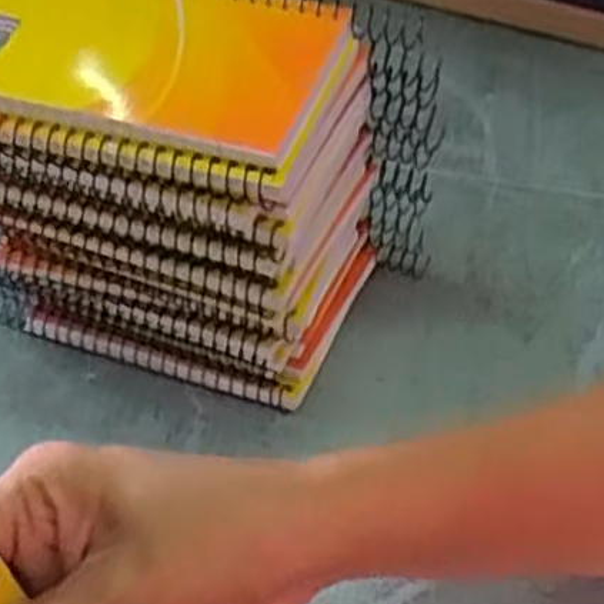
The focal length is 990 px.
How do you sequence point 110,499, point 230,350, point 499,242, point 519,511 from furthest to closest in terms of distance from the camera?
point 499,242 → point 230,350 → point 519,511 → point 110,499

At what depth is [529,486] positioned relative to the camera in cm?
29.9

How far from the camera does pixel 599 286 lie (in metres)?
0.451

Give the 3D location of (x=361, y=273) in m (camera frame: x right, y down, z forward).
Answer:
(0.028, -0.013, 0.461)

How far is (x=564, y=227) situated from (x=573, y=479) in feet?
0.662

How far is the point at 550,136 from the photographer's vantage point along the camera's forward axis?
0.517 m

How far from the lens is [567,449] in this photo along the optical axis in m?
0.304

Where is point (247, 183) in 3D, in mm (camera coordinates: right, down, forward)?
(-17, -37, 321)

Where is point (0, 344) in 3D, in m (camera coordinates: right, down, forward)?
(-0.131, 0.020, 0.454)

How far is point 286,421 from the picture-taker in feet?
1.364

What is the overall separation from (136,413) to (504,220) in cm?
19.8

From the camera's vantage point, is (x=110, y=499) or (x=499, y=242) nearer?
(x=110, y=499)

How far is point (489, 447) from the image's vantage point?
0.304 meters

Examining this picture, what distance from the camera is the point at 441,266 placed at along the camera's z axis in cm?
46.1

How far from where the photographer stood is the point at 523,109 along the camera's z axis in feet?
1.751

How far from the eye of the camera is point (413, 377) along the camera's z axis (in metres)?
0.432

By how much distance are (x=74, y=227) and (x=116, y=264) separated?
21 mm

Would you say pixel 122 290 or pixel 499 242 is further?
pixel 499 242

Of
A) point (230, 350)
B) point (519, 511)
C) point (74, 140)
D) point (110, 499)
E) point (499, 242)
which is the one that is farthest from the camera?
point (499, 242)

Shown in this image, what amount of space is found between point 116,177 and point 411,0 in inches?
12.63

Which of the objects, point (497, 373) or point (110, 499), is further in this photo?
point (497, 373)

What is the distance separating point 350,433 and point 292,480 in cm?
13.8

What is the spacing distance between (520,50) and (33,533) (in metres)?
0.419
